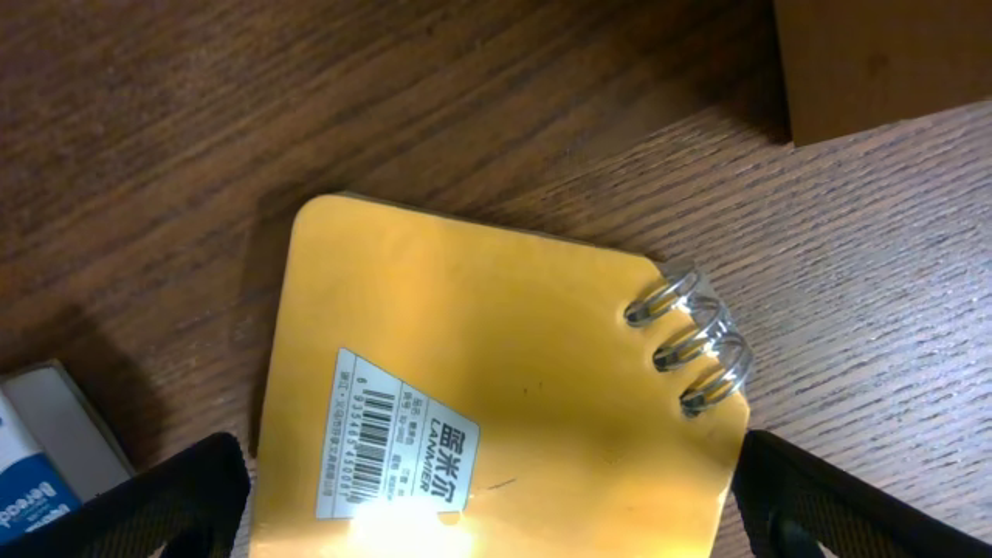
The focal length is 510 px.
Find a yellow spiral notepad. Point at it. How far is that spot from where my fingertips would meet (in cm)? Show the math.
Where the fingertips would meet: pixel (492, 458), depth: about 9.5 cm
Yellow spiral notepad: pixel (512, 357), depth: about 8.4 cm
Ahead = object depth - fingertip depth = 8.4 - 9.5 = -1.1 cm
Right of the fingertips: about 0.3 cm
Down from the fingertips: about -2.1 cm
Total distance = sqrt(ahead^2 + right^2 + down^2) = sqrt((-1.1)^2 + 0.3^2 + (-2.1)^2) = 2.4 cm
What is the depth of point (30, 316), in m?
0.101
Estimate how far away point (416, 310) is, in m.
0.084
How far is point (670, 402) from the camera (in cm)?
8.3
